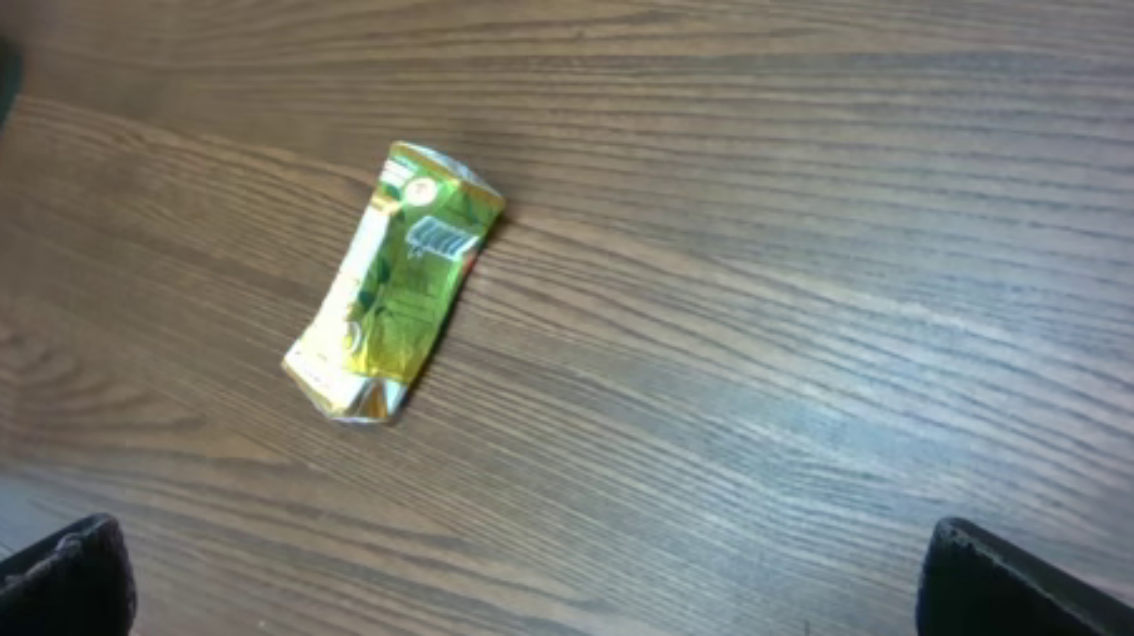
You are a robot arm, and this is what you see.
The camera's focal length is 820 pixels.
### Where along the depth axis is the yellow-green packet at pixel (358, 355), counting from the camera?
38.6 cm

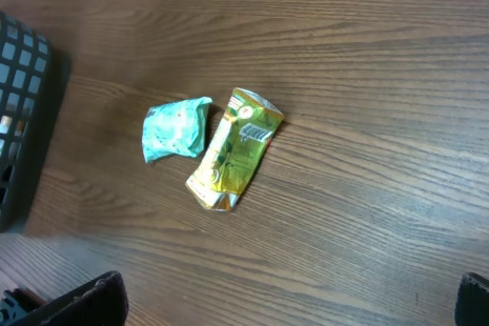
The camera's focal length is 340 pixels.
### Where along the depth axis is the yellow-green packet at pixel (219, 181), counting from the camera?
36.9 cm

